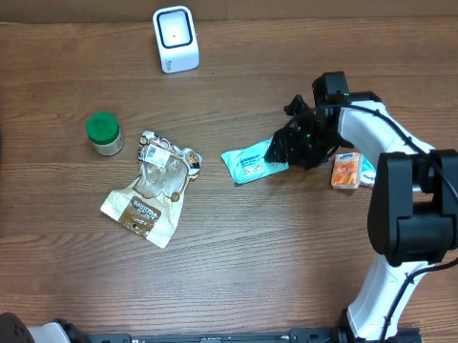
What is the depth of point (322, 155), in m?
0.874
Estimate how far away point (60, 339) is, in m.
0.653
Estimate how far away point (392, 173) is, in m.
0.504
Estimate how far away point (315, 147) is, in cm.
81.4
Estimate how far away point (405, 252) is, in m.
0.524
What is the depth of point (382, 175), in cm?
51.7
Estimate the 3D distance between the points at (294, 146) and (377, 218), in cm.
33.1
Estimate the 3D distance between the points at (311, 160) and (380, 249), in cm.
34.4
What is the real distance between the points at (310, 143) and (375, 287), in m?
0.304
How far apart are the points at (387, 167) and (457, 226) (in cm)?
10.9
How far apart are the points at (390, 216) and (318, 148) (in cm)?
32.1
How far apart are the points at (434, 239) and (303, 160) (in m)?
0.362
